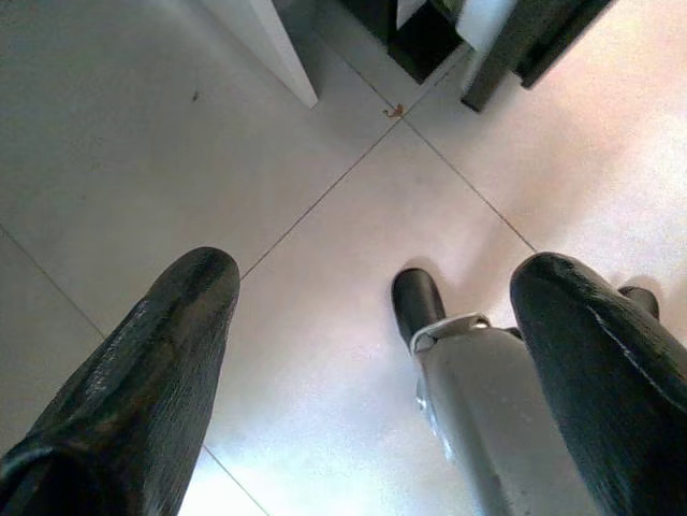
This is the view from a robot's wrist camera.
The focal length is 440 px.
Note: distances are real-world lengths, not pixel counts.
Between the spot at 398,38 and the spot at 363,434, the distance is 551mm.
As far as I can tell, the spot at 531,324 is 95mm from the camera.
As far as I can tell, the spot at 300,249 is 635mm from the camera.
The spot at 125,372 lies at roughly 61mm from the camera.
